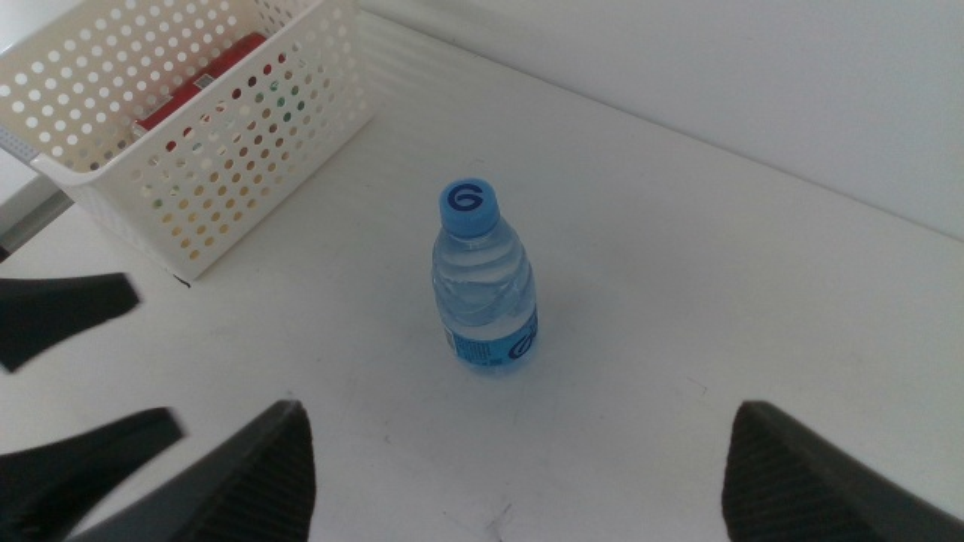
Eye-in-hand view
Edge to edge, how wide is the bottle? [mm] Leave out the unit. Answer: 58
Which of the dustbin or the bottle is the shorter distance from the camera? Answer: bottle
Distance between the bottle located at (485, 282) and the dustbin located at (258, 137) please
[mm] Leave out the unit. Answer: 252
